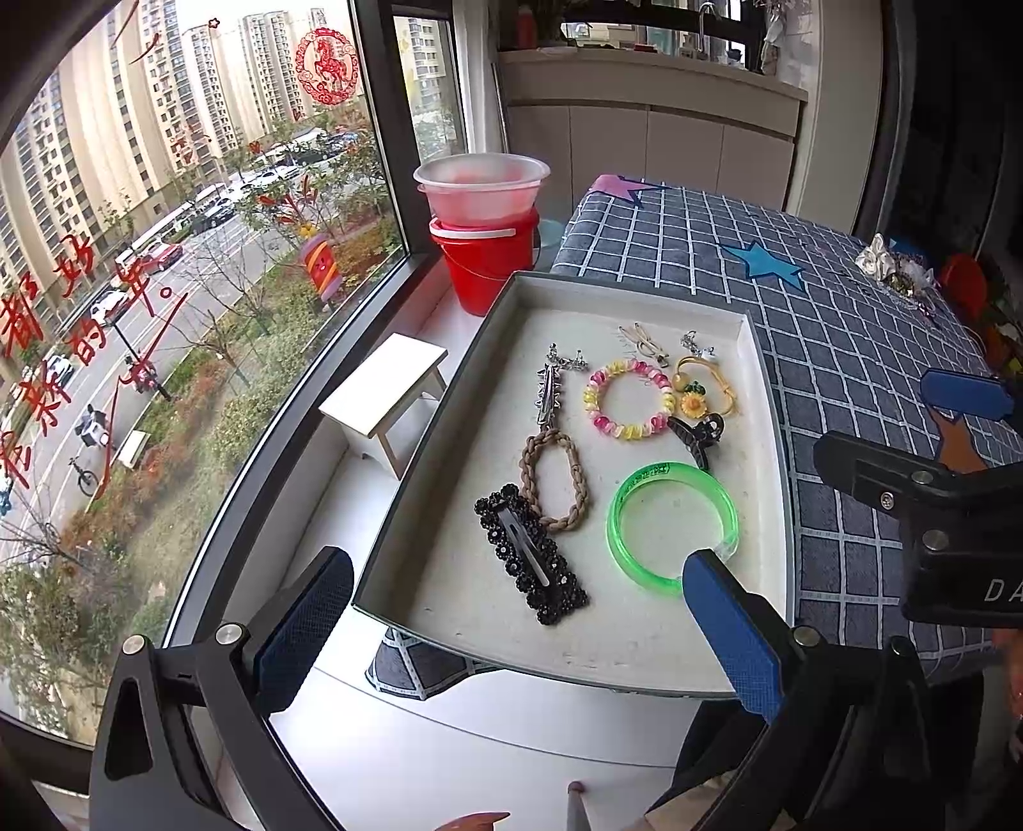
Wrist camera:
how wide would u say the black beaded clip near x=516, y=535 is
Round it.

3 cm.

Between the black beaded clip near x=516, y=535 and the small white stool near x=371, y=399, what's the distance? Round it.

70 cm.

